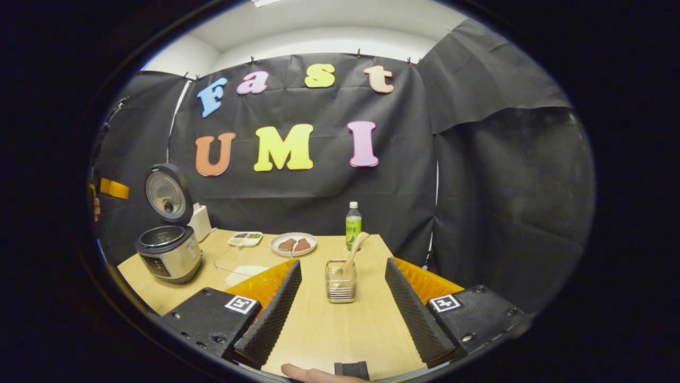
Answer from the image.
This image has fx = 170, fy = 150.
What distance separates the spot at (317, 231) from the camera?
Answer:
Approx. 992mm.
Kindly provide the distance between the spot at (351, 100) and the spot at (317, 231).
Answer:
Approx. 959mm.
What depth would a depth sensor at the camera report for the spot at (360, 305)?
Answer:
Approx. 341mm.
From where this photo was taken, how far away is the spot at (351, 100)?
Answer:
Approx. 931mm.
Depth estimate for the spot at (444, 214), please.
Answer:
Approx. 868mm.
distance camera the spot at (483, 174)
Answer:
Approx. 578mm.
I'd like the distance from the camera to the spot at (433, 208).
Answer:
Approx. 950mm.
